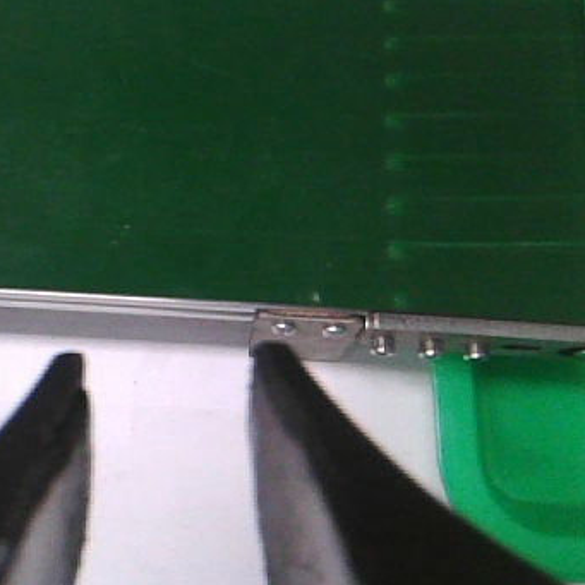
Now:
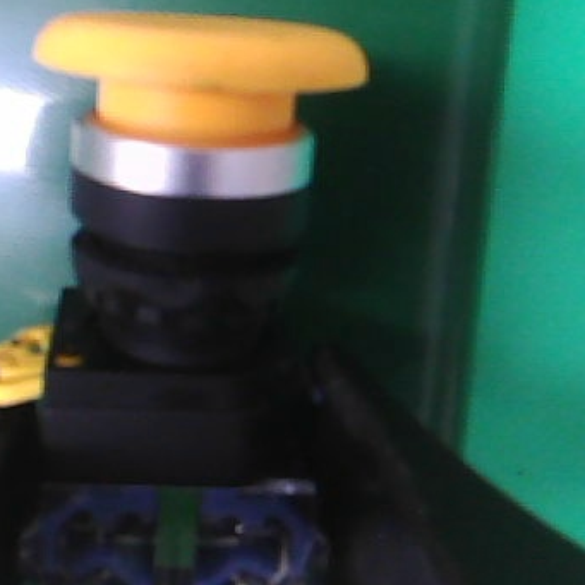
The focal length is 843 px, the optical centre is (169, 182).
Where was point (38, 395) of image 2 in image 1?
moved
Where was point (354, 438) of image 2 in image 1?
on the gripper
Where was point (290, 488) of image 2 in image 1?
on the gripper
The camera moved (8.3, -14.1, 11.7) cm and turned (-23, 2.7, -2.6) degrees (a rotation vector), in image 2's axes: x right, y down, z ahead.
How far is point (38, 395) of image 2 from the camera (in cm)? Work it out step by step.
Match in image 1: it moved, so can't triangulate
Estimated depth ≈ 9.8 cm
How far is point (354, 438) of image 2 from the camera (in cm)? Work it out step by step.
Match in image 1: it moves with the camera, so can't triangulate
Estimated depth ≈ 8.4 cm
